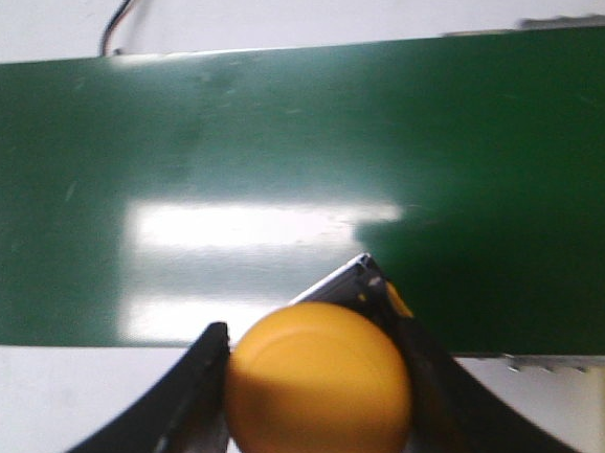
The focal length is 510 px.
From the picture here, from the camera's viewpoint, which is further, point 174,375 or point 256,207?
point 256,207

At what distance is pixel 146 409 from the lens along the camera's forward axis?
0.262 ft

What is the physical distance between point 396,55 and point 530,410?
0.690 ft

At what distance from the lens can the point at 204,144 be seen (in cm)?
25.9

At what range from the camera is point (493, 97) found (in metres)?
0.236

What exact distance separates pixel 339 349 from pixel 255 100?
18.3 centimetres

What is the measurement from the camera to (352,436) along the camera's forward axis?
92 mm

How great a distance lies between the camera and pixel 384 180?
0.245 meters

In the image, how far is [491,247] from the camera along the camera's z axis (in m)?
0.236

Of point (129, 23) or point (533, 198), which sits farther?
point (129, 23)

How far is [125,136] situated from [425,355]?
21.7 centimetres

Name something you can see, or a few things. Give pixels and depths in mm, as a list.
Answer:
- yellow button [320,391]: 94 mm

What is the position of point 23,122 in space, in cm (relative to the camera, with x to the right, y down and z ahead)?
(-14.7, -5.5, 27.6)

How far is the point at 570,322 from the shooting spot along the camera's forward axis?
22.9 cm

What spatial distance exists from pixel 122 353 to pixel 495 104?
0.268 metres

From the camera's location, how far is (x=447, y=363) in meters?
0.093

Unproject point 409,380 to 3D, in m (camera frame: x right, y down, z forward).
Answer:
(0.020, 0.029, 0.098)

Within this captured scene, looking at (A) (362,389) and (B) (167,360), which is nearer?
(A) (362,389)
